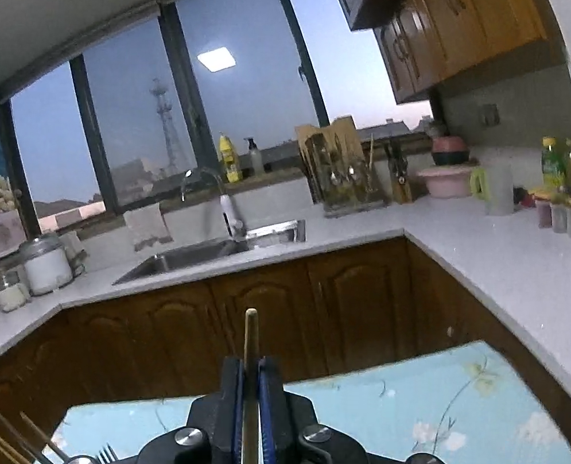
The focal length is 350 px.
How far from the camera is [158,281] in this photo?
1252 millimetres

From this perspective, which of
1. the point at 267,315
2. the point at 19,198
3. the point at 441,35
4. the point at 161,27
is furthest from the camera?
the point at 19,198

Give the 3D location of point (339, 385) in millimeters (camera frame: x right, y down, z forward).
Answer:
(88, 233, 508)

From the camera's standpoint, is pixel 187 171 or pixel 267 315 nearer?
pixel 267 315

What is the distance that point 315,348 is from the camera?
4.208 feet

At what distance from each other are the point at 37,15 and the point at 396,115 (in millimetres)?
2037

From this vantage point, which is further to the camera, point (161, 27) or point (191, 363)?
point (161, 27)

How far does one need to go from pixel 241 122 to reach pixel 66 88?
1.20 m

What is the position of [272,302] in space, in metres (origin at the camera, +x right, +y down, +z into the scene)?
(-0.044, 0.254, 1.253)

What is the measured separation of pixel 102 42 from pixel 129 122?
1.945 ft

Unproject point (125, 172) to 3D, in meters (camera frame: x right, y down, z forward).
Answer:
(-0.931, -0.373, 1.929)

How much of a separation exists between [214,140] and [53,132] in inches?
43.90

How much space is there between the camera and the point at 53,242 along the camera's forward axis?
1.60 metres

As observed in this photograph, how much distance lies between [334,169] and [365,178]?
14.8 centimetres

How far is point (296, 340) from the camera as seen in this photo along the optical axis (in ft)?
4.20

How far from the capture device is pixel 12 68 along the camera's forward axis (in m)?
1.65

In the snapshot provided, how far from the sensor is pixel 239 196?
172.4 cm

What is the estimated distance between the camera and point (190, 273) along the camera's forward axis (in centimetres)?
124.0

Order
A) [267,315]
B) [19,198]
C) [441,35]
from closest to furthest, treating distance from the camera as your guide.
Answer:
[441,35] → [267,315] → [19,198]

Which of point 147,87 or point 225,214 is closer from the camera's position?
point 225,214

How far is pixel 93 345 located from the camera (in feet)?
4.36

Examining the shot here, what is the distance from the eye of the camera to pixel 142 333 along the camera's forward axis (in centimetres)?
130.3

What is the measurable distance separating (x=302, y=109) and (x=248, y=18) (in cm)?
63.5
